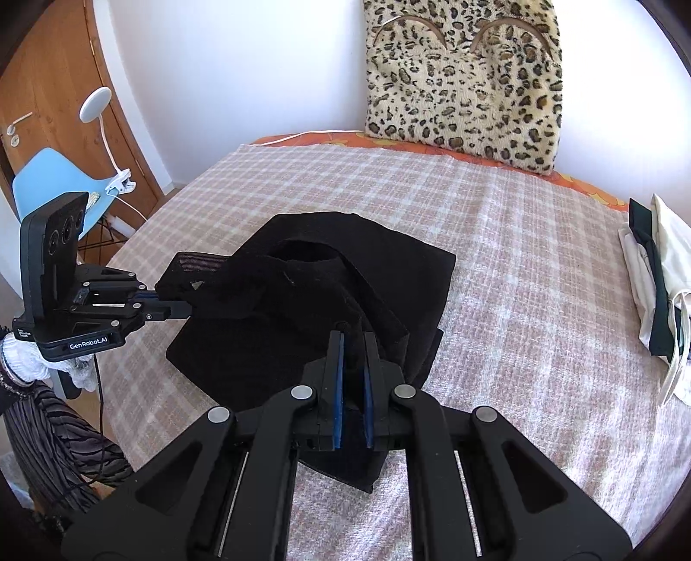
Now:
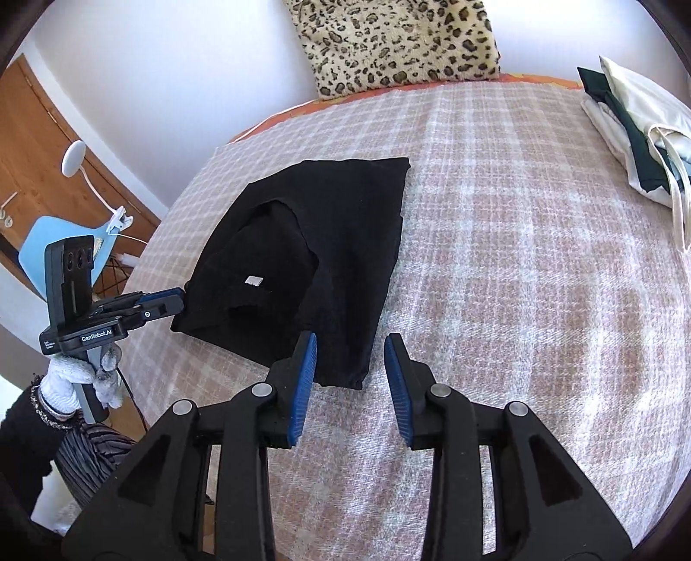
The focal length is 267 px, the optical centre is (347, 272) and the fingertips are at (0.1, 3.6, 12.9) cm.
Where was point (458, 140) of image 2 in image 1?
[505, 247]
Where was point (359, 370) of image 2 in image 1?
[371, 478]
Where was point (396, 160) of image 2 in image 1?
[445, 254]
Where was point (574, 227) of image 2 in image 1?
[583, 374]
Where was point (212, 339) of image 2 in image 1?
[201, 384]
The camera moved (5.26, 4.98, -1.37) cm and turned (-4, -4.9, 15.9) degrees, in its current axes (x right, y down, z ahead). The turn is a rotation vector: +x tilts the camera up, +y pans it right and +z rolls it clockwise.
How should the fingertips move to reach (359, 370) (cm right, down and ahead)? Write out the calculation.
Same point in image 1: (371, 478)
Lens distortion: too large to triangulate
Depth ≈ 14.9 cm
Right of the camera ≈ 0.7 cm
Down from the camera ≈ 5.8 cm
Offset = (right, down, depth) − fingertips = (0.7, 5.8, 14.9) − (0.1, 3.6, 12.9) = (0.6, 2.2, 2.0) cm
Is that point where the fingertips would close? no
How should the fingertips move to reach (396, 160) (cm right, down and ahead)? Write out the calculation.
Same point in image 1: (445, 254)
Lens distortion: small
Corrected for the turn = (445, 254) rotated by (4, 4.9, -15.9) degrees = (461, 204)
Disparity in x = 461 − 396 = 65 px
Pixels from centre = 461 − 347 = 114 px
Depth = (focal length × move right − pixels from centre × move ahead) ÷ disparity = (267 × 5.26 − 114 × (-1.37)) ÷ 65 = (1404.42 − (-156.18)) ÷ 65 = 1560.6 ÷ 65 = 24.0 cm
Right of the camera ≈ 4.8 cm
Down from the camera ≈ -10.8 cm
Offset = (right, down, depth) − fingertips = (4.8, -10.8, 24.0) − (0.1, 3.6, 12.9) = (4.7, -14.4, 11.1) cm
Is that point where the fingertips would close? no
